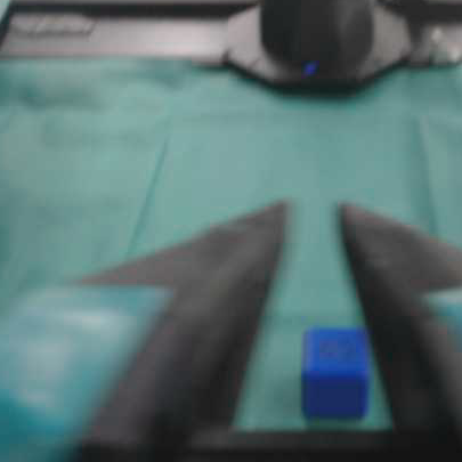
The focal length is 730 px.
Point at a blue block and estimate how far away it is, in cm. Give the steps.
Position in the image: (335, 371)
Endpoints: (335, 327), (335, 421)
Span in the image = 421 - 327 = 94 px
Actual span ≈ 5.6 cm
Distance = focal length × actual span / span in the image = 730 × 5.6 / 94 = 43.5 cm
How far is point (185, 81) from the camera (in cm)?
75.5
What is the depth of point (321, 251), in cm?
55.5
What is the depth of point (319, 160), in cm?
64.9
